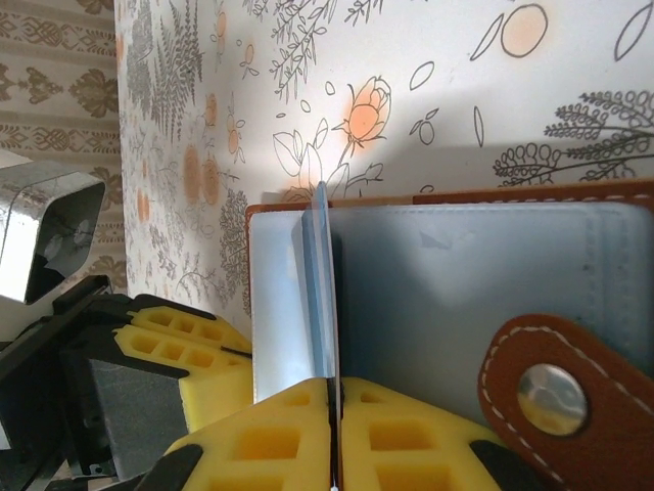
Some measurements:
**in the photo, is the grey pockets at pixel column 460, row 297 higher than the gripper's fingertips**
Yes.

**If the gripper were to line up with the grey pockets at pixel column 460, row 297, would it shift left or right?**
Right, no doubt.

